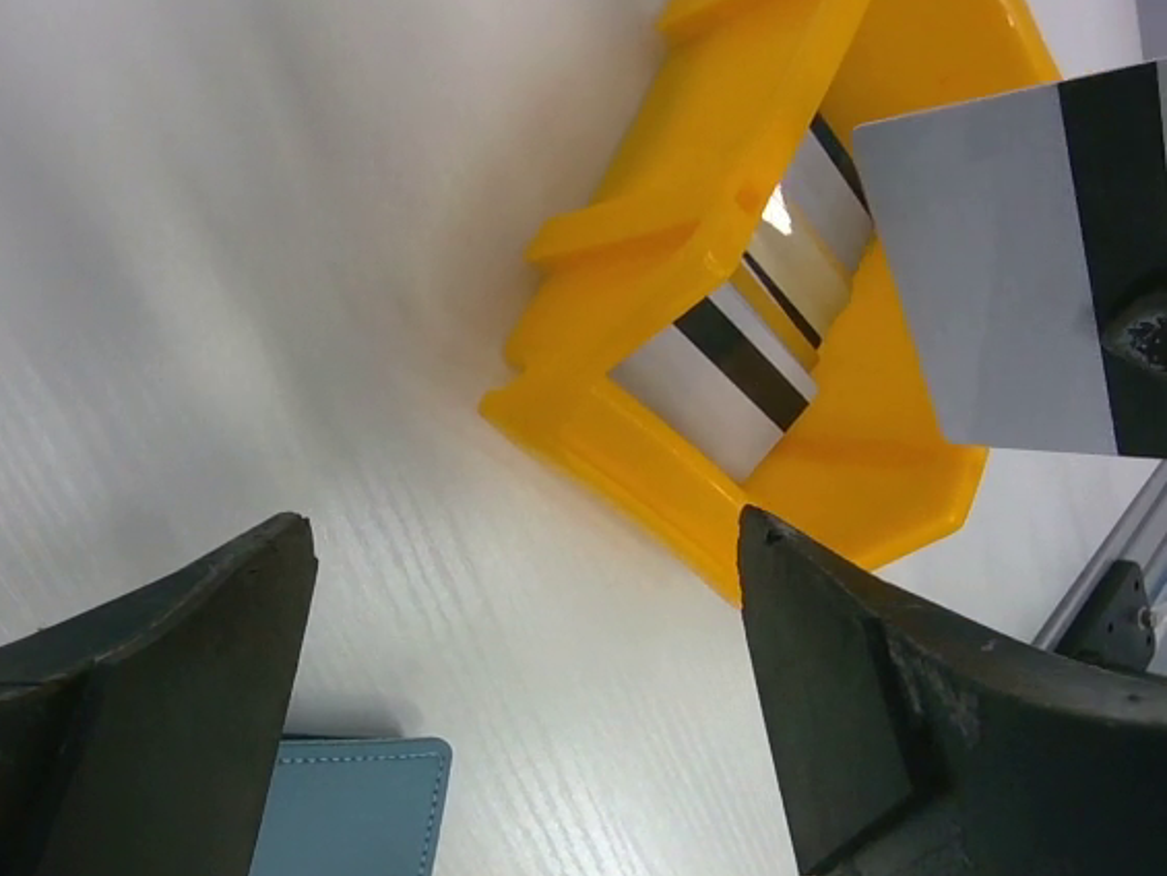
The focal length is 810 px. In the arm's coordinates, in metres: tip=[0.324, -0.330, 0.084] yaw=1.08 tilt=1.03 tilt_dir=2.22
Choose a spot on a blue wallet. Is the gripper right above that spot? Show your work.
Blue wallet: pixel (352, 815)
Where the gripper would land: (376, 509)
Gap right in the image ~ -0.011 m
Gap up in the image ~ -0.069 m
Image right, in the arm's axes = (cos(yaw), sin(yaw)) = (cos(1.08), sin(1.08)) = (0.471, 0.882)
Image up, in the arm's axes = (-sin(yaw), cos(yaw)) = (-0.882, 0.471)
Move = gap right * image right + gap up * image up = -0.011 * (0.471, 0.882) + (-0.069) * (-0.882, 0.471) = (0.056, -0.042) m
New position = tip + move = (0.324, -0.330) + (0.056, -0.042) = (0.380, -0.372) m
Length of the move = sqrt(0.056**2 + (-0.042)**2) = 0.070 m
Lined up (within 0.02 m)? 0.070 >= 0.02, so no
